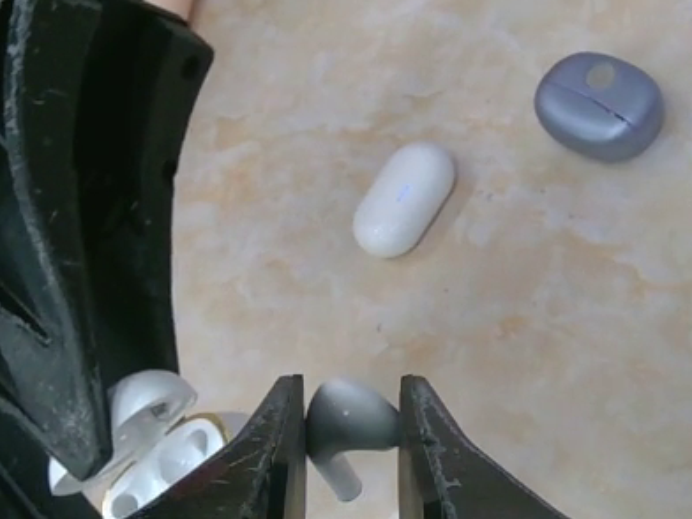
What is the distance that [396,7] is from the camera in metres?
0.494

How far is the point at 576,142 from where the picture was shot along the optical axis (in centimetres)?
36.1

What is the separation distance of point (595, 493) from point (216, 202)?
30.6 cm

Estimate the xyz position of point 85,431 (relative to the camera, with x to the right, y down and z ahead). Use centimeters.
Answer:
(-6.6, 4.4, 19.6)

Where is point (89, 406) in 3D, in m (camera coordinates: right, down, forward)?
(-0.065, 0.038, 0.195)

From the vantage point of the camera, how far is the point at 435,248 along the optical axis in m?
0.402

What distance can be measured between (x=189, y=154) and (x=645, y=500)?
379mm

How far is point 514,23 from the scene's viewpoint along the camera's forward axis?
0.436 metres

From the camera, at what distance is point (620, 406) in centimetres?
31.7

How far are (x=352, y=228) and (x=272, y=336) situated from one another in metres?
0.076

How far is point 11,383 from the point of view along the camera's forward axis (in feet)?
0.672

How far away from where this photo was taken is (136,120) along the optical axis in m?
0.223

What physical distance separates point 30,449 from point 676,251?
419 mm

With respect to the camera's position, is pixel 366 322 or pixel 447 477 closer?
pixel 447 477

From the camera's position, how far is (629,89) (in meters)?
0.347

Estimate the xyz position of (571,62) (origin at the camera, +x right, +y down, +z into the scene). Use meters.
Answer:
(0.110, -0.096, 0.371)

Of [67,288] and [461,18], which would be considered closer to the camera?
[67,288]

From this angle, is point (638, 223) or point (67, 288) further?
point (638, 223)

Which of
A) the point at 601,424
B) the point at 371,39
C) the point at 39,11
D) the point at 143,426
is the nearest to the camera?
the point at 39,11

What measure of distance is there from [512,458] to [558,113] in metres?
0.163

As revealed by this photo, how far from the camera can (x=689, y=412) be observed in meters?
0.301

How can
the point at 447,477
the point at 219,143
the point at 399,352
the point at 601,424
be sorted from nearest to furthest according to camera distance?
1. the point at 447,477
2. the point at 601,424
3. the point at 399,352
4. the point at 219,143

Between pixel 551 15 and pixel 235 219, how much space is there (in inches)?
8.89
